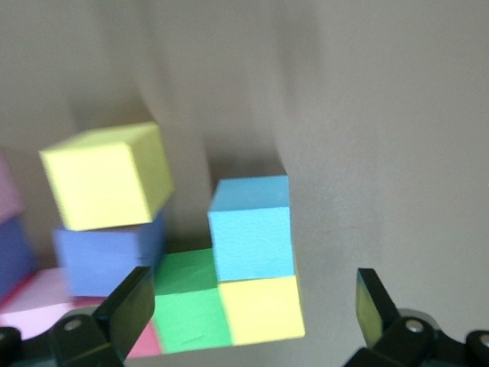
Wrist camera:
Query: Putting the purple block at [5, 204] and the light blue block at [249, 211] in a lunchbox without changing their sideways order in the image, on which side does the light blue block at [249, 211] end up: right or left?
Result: Right
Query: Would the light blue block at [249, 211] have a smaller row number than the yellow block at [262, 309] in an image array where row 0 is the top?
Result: Yes
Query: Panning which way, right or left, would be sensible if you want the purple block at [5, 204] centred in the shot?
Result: Left
